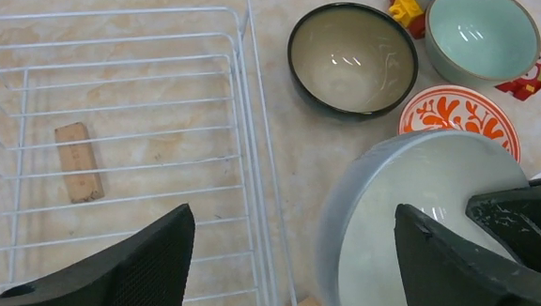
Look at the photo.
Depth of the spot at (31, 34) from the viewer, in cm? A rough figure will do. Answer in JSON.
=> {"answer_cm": 45}
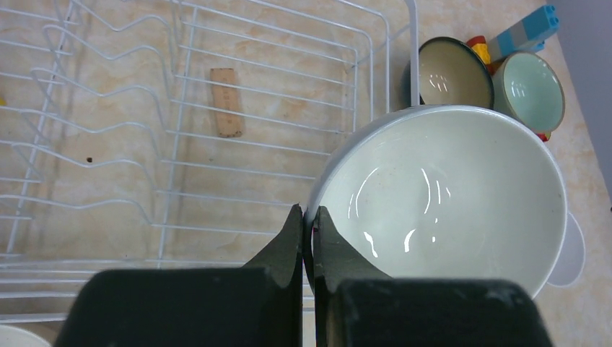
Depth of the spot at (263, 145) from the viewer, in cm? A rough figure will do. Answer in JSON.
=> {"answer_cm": 35}
